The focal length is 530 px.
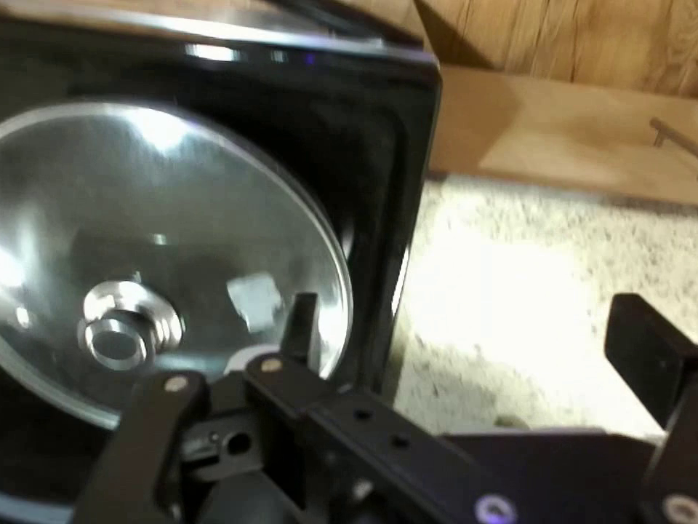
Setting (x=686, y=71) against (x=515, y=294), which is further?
(x=686, y=71)

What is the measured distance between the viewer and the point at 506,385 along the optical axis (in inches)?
21.83

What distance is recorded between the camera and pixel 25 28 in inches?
13.74

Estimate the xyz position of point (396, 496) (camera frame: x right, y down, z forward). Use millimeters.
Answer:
(7, 34, 77)

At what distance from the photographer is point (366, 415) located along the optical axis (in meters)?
0.092

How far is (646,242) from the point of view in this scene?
0.512 meters

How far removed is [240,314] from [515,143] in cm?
43.9

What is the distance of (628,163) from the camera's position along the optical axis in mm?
655

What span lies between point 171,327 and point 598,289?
1.258 ft

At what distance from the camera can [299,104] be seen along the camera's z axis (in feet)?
1.170

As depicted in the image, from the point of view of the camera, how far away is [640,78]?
122.8 centimetres

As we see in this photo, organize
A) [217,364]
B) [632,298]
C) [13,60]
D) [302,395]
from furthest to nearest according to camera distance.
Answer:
[217,364]
[13,60]
[632,298]
[302,395]

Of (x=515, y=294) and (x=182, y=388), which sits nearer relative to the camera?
(x=182, y=388)

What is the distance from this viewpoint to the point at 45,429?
1.751 ft

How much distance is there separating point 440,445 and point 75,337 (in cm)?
39.1

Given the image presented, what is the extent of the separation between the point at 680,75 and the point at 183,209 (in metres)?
1.295

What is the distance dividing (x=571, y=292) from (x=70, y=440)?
1.687 ft

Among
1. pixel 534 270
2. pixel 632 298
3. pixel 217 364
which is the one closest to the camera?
pixel 632 298

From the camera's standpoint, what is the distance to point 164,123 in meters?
0.313

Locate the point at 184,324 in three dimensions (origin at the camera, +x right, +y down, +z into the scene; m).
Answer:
(-0.125, 0.048, 0.411)

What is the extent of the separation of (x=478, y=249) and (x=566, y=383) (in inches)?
7.61

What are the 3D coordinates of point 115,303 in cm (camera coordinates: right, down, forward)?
(-16.7, 2.9, 38.8)

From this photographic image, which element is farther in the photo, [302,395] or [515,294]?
[515,294]
